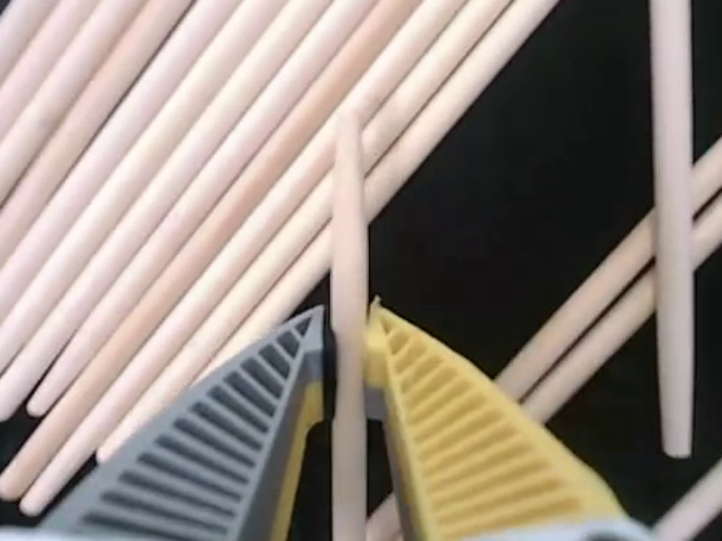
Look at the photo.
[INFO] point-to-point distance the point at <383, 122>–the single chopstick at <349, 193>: 1.4 cm
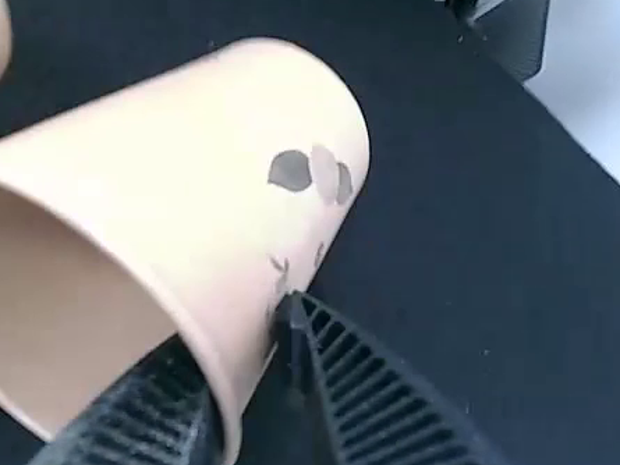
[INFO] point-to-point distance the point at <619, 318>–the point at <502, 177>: 8.1 cm
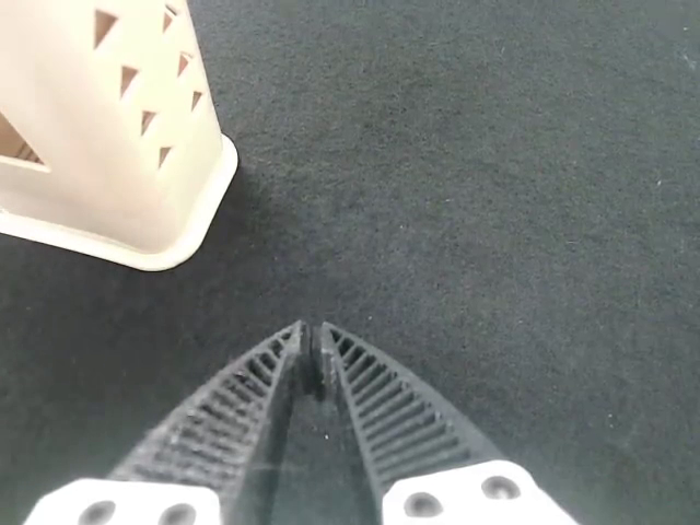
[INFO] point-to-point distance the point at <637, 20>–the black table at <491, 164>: 12.7 cm
